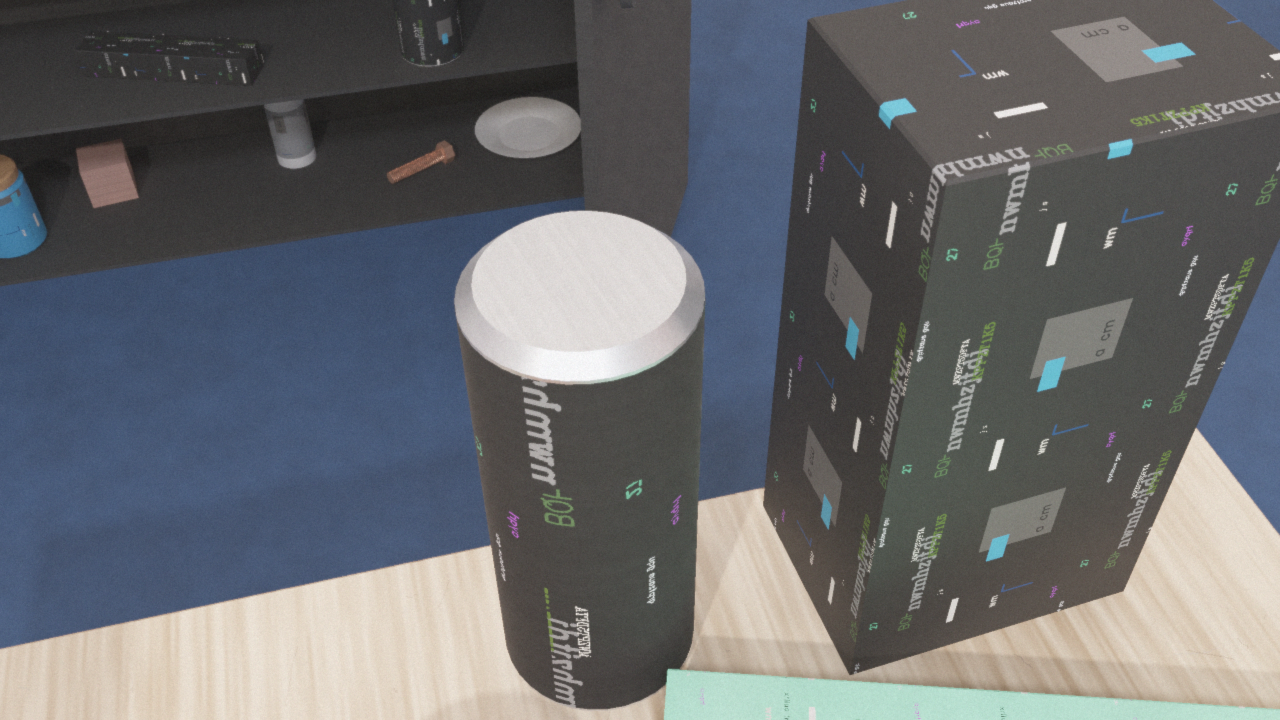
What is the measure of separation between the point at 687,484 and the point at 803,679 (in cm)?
6.6

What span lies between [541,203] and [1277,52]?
4.540ft

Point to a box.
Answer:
(1007, 299)

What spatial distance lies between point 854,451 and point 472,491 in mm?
1003

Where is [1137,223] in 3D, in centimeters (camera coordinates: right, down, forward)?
(10.1, -2.8, 25.6)

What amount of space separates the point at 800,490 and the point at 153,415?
1154 mm

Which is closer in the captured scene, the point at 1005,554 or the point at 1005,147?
the point at 1005,147

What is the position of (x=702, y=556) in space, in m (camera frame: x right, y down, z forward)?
(0.019, 0.059, 0.379)

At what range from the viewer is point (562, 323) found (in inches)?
10.06

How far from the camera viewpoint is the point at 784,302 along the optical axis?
33.0cm

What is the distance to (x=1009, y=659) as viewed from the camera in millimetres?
353

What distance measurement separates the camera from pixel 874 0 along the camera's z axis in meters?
1.971

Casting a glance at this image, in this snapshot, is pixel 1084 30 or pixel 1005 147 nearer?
pixel 1005 147

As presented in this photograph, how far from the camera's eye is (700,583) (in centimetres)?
37.2

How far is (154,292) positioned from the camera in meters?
1.500

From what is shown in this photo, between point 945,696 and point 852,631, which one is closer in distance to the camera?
point 945,696

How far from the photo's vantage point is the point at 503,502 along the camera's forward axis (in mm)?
289

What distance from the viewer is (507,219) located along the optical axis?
1.592m
